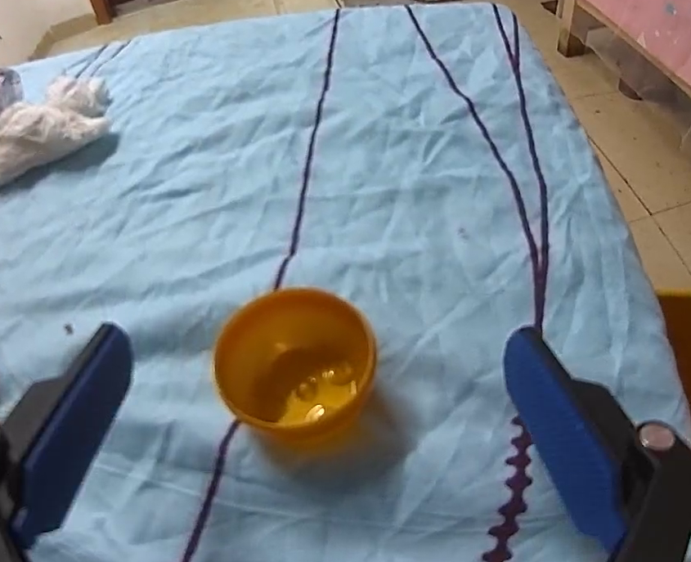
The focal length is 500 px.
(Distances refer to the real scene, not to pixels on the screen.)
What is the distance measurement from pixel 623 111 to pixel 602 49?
0.859 feet

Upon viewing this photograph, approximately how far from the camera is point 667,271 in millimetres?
1000

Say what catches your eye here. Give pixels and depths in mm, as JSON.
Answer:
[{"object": "orange bowl", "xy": [297, 379], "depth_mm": 143}]

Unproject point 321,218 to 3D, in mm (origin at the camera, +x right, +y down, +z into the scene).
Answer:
(-8, -22, 179)

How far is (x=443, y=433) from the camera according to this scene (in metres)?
0.13

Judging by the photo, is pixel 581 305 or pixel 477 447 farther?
pixel 581 305

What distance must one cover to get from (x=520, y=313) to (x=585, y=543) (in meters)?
0.07

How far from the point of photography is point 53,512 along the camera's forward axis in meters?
0.07

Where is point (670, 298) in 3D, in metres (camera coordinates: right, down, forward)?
(0.201, 0.019, 0.265)

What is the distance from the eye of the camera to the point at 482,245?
0.539 feet

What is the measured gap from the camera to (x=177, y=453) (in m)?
0.13

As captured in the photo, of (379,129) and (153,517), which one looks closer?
(153,517)

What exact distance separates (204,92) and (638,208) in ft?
3.94

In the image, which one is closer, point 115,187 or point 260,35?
point 115,187

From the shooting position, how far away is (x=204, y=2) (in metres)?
2.11

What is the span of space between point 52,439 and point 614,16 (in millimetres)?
1594

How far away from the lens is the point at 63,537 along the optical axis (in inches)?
4.27

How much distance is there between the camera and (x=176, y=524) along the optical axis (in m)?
0.12
